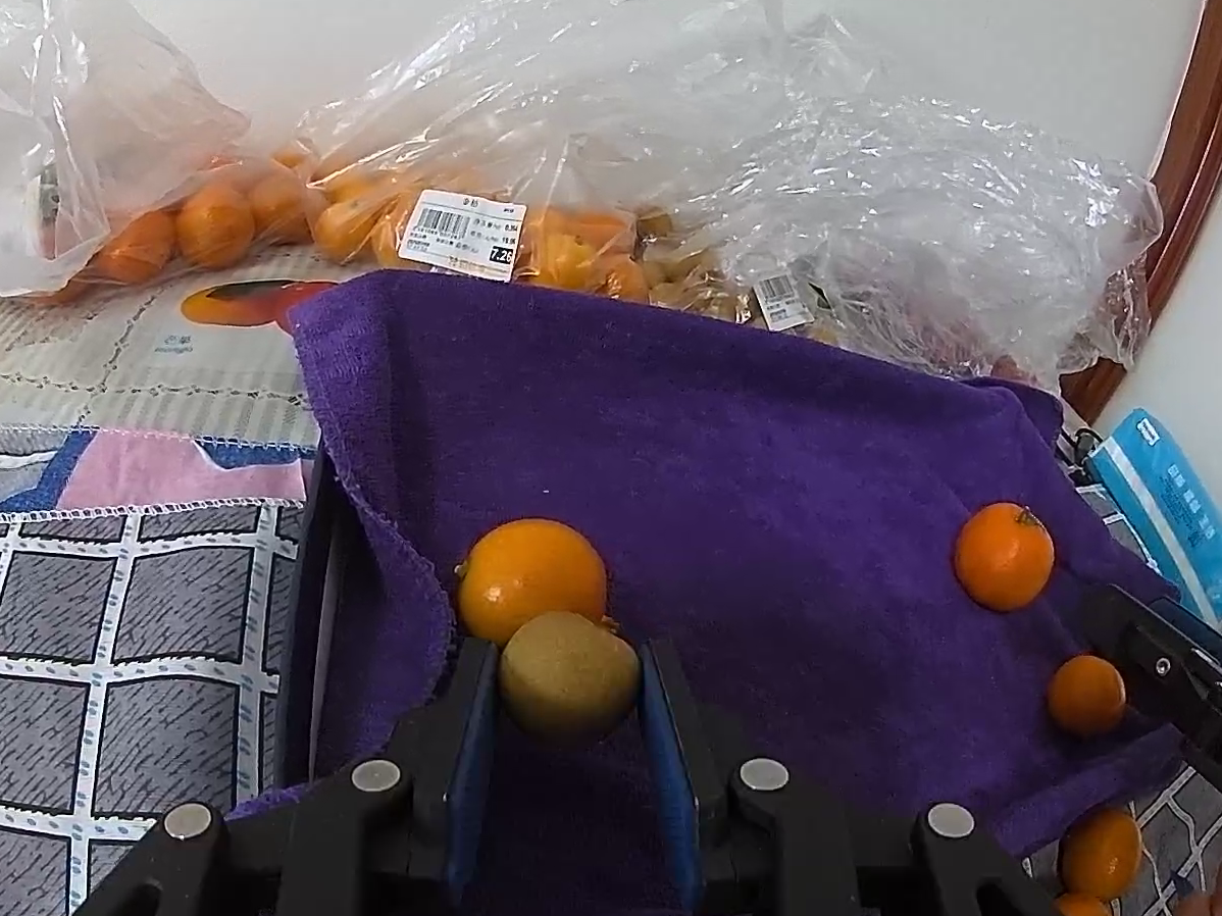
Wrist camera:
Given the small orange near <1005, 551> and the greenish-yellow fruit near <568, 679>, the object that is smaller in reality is the greenish-yellow fruit.
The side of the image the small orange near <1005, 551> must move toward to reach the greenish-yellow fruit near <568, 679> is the left.
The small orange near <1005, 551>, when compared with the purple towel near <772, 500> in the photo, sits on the right.
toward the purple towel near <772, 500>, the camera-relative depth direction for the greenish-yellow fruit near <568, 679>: farther
